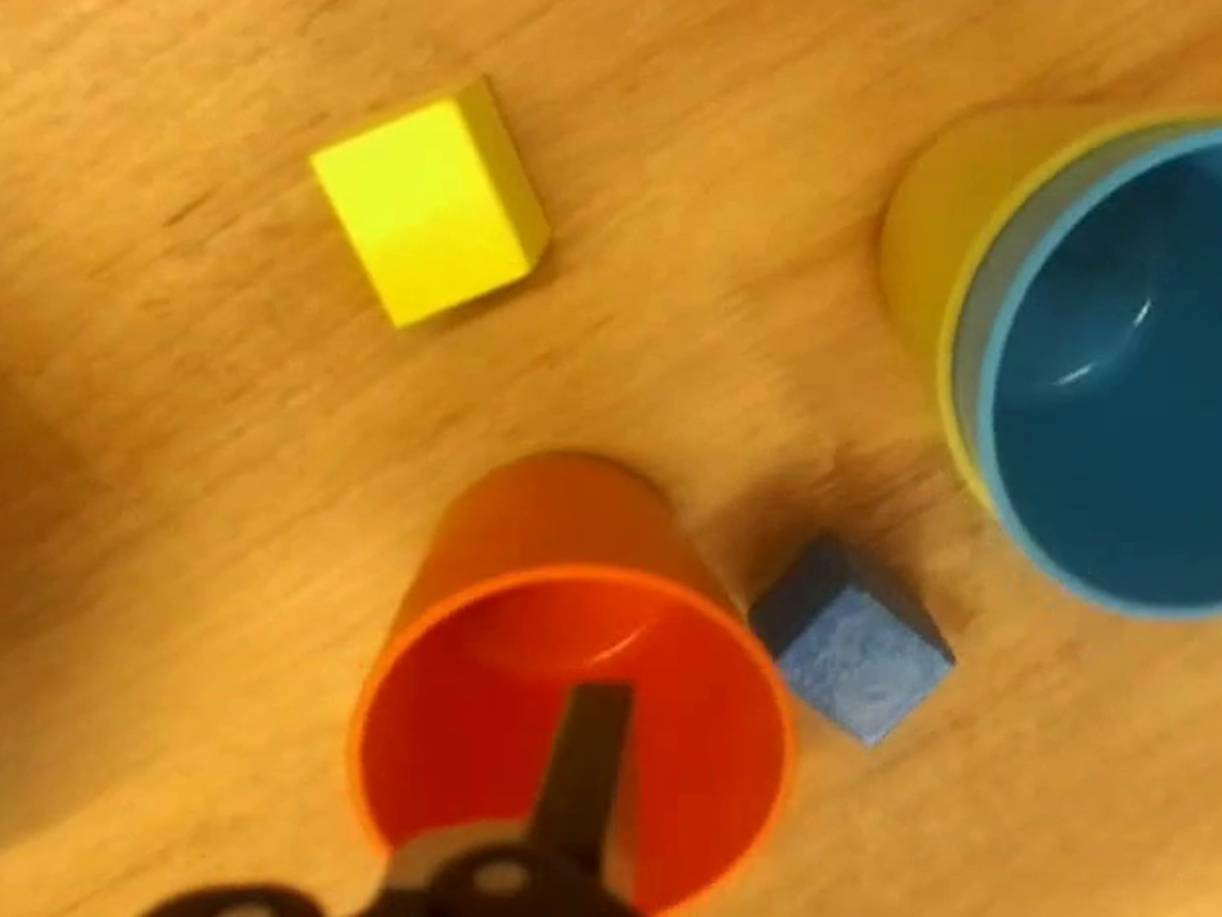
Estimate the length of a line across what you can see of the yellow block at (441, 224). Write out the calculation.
True span ≈ 3.5 cm
Edges: (394, 114), (474, 300)
Apparent span = sqrt((474 - 394)^2 + (300 - 114)^2) = 202 px
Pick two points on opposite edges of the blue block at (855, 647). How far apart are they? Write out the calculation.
True span ≈ 4.3 cm
Edges: (780, 572), (915, 708)
Apparent span = sqrt((915 - 780)^2 + (708 - 572)^2) = 192 px
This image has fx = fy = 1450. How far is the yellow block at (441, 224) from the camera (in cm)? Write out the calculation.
Depth = focal length * true span / apparent span = 1450 * 3.5 / 202 = 25.1 cm
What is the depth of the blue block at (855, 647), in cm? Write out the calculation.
Depth = focal length * true span / apparent span = 1450 * 4.3 / 192 = 32.5 cm
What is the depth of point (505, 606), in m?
0.327
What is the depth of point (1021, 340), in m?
0.305
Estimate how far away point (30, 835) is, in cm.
33.6
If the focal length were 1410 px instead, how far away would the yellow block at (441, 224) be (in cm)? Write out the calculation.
Depth = focal length * true span / apparent span = 1410 * 3.5 / 202 = 24.4 cm
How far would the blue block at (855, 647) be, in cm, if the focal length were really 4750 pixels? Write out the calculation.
Depth = focal length * true span / apparent span = 4750 * 4.3 / 192 = 106.4 cm
